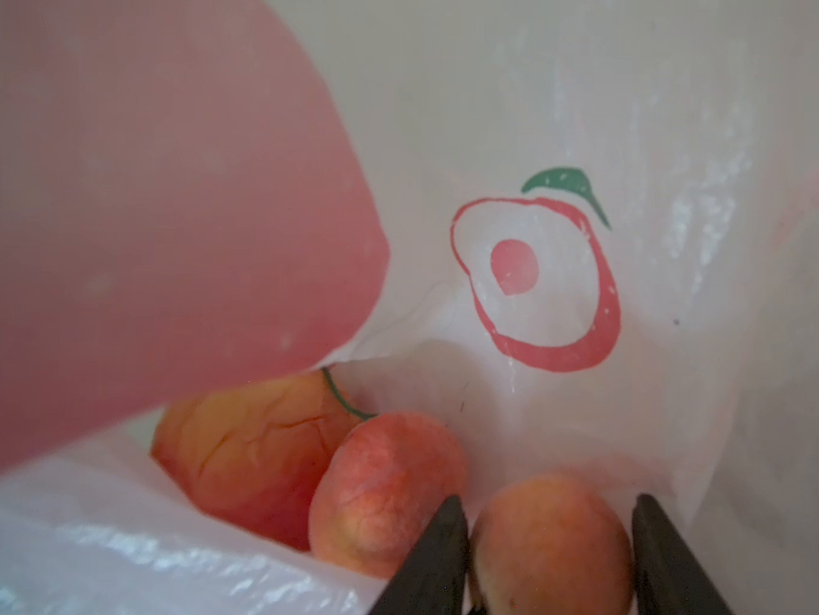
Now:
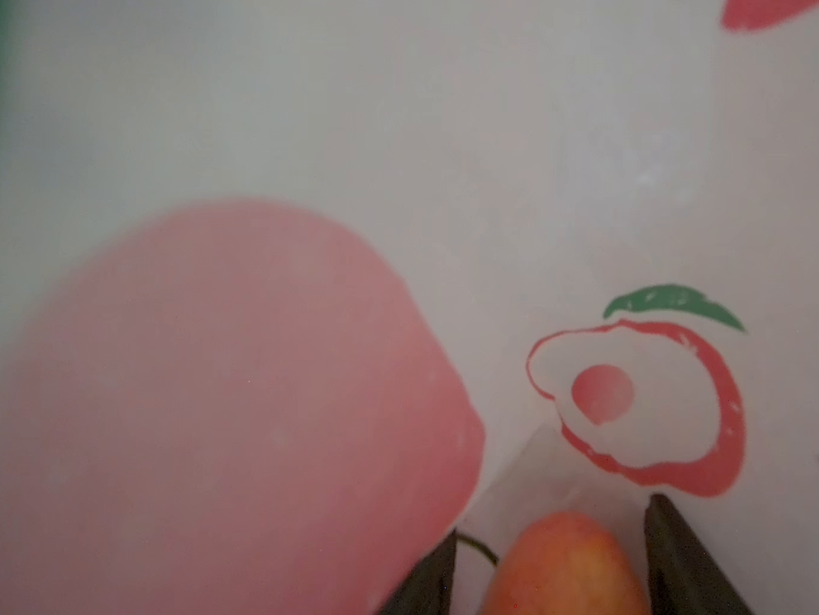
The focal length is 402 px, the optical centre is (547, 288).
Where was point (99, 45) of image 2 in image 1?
out of view
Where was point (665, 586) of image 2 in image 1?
on the gripper
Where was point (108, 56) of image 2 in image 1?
out of view
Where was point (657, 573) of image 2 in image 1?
on the gripper
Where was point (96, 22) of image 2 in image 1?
out of view
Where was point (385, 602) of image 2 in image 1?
on the gripper
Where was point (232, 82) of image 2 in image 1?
out of view
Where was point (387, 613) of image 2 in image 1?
on the gripper
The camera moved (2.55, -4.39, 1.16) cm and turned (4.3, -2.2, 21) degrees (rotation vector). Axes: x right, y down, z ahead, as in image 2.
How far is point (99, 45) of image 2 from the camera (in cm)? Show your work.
In image 1: out of view, so can't triangulate
Estimated depth ~ 21.8 cm
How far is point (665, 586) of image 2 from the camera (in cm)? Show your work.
In image 1: it moves with the camera, so can't triangulate
Estimated depth ~ 7.8 cm
